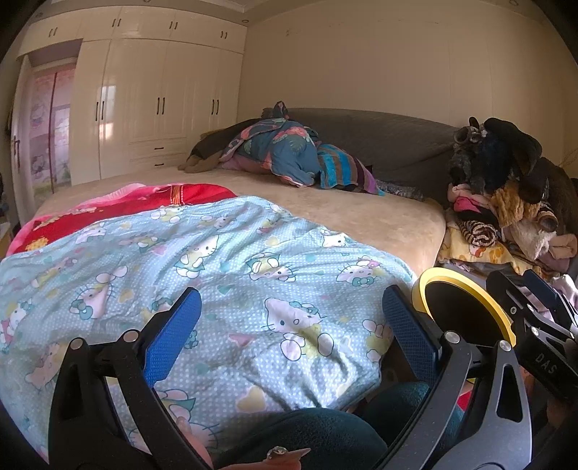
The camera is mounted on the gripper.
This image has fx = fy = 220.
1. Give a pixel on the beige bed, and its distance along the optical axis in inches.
x=361, y=213, 34.6 in
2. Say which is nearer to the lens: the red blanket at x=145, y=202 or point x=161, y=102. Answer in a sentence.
Looking at the red blanket at x=145, y=202 and point x=161, y=102, the camera sits closer to the red blanket at x=145, y=202.
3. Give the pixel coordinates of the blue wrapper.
The camera can't see the blue wrapper from here.
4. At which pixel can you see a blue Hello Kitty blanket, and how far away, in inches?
x=217, y=275, 15.6 in
